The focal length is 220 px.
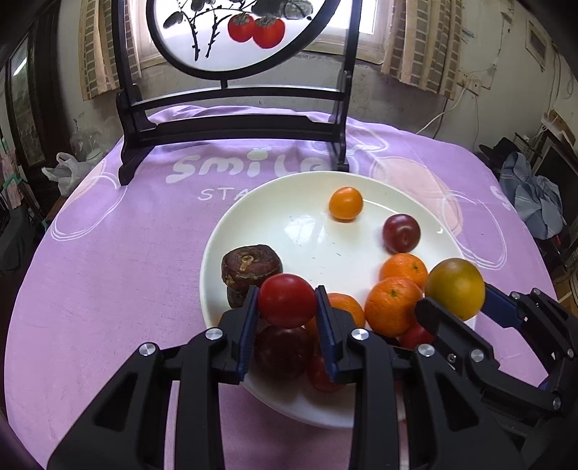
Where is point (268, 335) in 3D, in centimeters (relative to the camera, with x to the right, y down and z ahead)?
(-1.0, 5.9, 12.5)

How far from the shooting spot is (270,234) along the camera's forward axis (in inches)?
8.64

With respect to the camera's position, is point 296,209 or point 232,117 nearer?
point 296,209

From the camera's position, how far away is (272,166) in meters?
0.297

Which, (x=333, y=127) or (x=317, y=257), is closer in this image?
(x=317, y=257)

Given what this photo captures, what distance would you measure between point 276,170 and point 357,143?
173mm

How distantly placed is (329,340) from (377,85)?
39.42 inches

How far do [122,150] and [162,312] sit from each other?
0.277 m

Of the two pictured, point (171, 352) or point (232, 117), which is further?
point (232, 117)

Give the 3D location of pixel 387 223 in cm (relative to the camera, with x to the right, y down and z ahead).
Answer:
(10.0, -1.4, 20.4)

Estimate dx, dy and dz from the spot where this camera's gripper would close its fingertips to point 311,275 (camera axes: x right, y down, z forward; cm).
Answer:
(2.4, -0.1, 6.7)

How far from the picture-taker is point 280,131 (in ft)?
1.008

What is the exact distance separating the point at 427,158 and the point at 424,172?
6.3cm

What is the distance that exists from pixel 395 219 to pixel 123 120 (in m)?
0.407

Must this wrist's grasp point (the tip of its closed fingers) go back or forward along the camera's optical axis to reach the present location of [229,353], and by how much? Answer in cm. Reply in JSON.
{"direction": "back", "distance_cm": 5.8}

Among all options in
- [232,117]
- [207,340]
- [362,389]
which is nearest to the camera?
[362,389]

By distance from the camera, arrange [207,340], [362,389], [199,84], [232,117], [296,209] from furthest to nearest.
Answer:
[199,84], [232,117], [296,209], [207,340], [362,389]

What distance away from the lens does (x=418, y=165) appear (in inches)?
12.53

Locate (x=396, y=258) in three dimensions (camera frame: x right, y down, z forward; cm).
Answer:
(9.3, 1.7, 17.0)

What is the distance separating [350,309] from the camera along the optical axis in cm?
14.0

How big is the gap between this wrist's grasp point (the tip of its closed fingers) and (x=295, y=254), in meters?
0.082

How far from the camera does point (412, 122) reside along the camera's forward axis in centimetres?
81.0

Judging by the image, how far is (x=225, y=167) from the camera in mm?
291

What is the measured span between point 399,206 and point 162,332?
27.9cm

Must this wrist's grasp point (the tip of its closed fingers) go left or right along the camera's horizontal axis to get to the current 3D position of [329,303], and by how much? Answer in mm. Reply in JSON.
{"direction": "right", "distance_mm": 21}

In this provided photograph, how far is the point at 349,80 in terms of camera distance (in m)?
0.229

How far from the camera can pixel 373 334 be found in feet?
0.249
